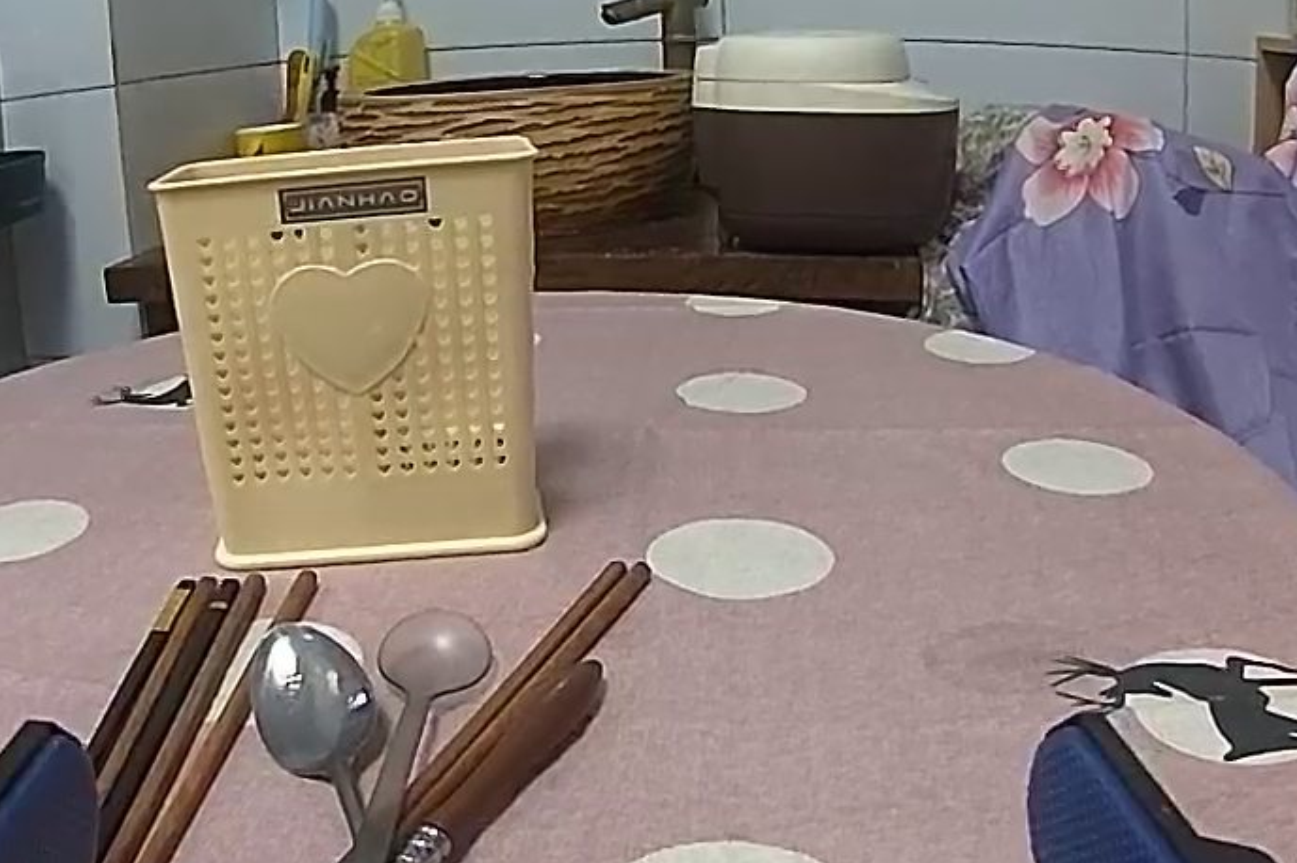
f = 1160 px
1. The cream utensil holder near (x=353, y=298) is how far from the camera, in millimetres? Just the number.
414
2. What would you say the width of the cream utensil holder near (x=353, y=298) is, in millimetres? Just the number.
130
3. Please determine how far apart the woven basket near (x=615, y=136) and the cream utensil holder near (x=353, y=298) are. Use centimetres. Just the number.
68.3
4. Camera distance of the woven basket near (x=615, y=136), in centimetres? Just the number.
105.3
